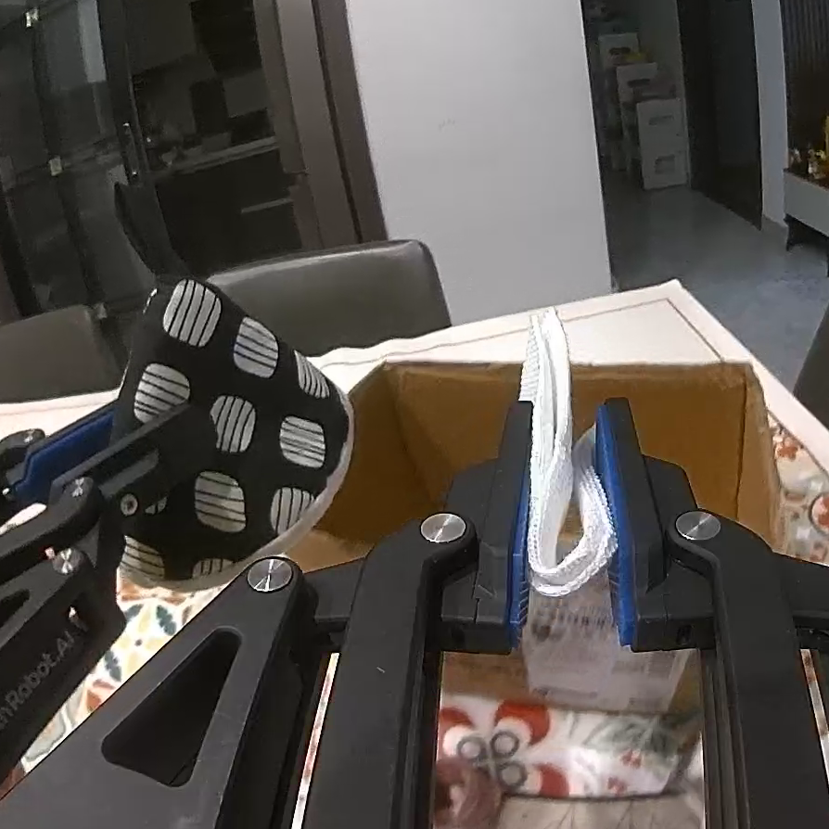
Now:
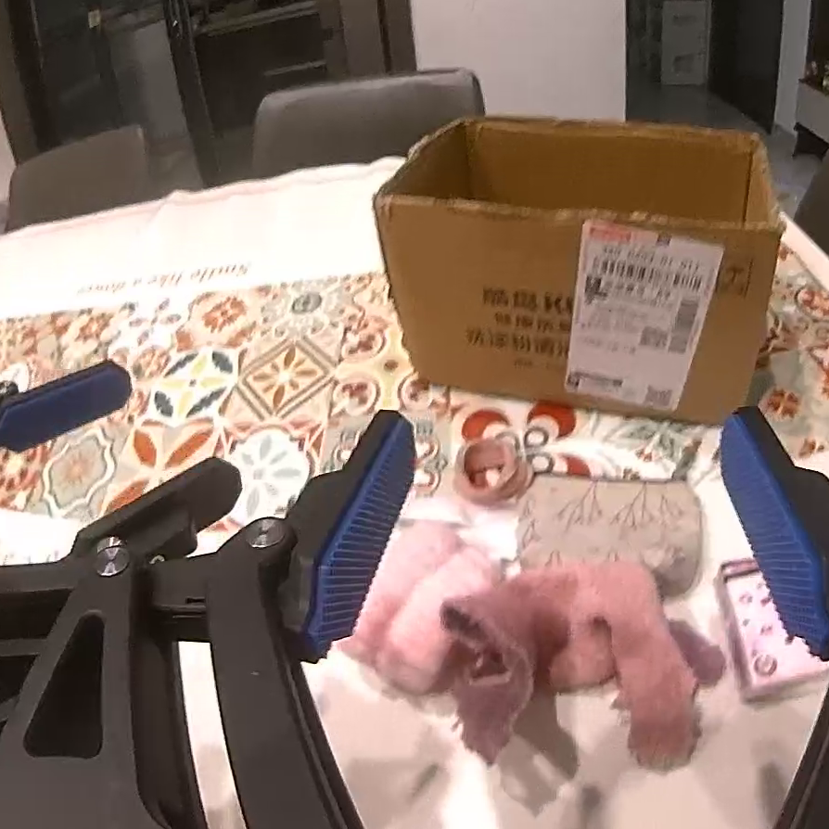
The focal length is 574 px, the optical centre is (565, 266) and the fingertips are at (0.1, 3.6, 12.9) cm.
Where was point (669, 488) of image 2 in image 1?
[660, 804]
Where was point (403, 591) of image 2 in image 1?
out of view
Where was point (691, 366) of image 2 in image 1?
[683, 671]
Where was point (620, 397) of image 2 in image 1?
[599, 702]
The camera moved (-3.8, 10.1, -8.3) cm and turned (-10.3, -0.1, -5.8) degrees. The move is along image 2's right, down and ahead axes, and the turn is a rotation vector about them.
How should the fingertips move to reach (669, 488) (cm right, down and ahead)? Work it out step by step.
Match in image 1: (660, 804)
Lens distortion: too large to triangulate
Estimated depth ≈ 30.7 cm
Right of the camera ≈ 5.9 cm
Down from the camera ≈ 12.7 cm
Offset = (right, down, depth) − fingertips = (5.9, 12.7, 30.7) − (0.1, 3.6, 12.9) = (5.8, 9.1, 17.8) cm
Is that point where the fingertips would close? no
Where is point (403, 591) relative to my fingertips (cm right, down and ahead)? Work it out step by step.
Match in image 1: out of view, so can't triangulate
Estimated depth ≈ 21.1 cm
Right of the camera ≈ -7.0 cm
Down from the camera ≈ 14.0 cm
Offset = (right, down, depth) − fingertips = (-7.0, 14.0, 21.1) − (0.1, 3.6, 12.9) = (-7.1, 10.4, 8.2) cm
Is that point where the fingertips would close? no
